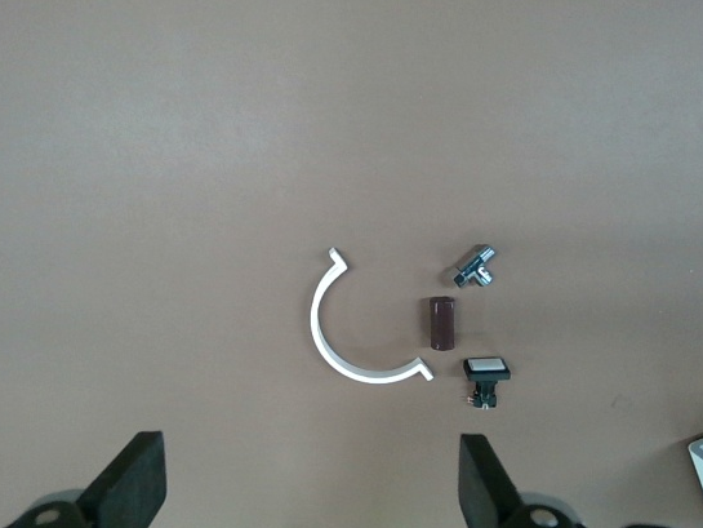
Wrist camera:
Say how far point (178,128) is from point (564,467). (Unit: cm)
65.0 cm

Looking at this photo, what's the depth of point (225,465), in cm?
65.5 cm

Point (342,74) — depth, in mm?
570 mm

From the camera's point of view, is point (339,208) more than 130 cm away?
No

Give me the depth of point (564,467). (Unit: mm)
658 mm

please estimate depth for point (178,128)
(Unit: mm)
579 mm

